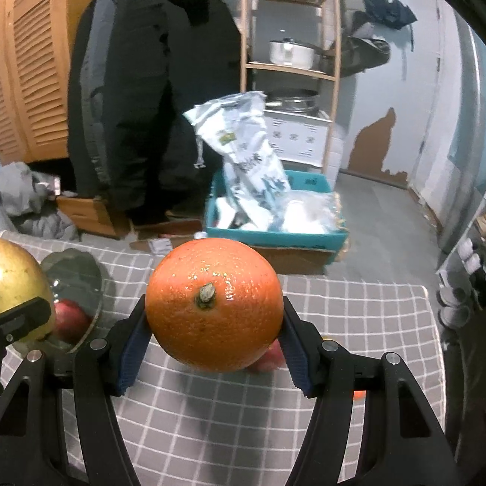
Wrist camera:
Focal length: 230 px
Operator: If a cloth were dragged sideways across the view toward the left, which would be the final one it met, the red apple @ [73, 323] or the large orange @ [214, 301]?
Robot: the red apple
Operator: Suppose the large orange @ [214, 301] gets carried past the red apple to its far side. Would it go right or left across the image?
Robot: left
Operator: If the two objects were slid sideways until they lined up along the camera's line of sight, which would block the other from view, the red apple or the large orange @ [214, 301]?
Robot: the large orange
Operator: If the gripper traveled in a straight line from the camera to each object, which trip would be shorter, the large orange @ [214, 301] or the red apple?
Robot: the large orange
